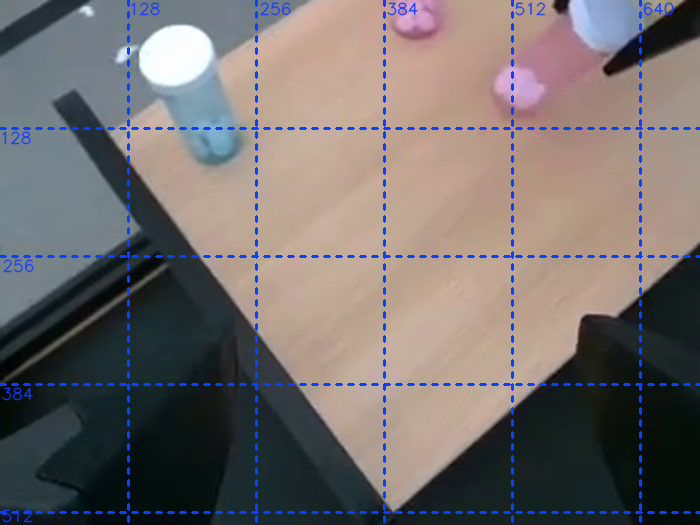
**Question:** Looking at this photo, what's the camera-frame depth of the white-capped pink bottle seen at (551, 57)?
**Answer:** ~9.7 inches

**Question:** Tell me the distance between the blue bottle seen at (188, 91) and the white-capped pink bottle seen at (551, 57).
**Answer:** ~5.2 inches

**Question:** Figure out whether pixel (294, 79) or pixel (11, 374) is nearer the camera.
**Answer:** Pixel (294, 79)

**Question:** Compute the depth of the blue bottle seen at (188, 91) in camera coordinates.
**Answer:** ~9.4 inches

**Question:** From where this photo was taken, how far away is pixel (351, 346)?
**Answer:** ~10.1 inches

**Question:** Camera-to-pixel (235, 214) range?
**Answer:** ~11.0 inches

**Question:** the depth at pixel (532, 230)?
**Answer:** ~10.6 inches

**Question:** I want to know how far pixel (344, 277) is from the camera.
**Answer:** ~10.5 inches

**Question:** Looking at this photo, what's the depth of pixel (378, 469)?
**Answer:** ~9.5 inches

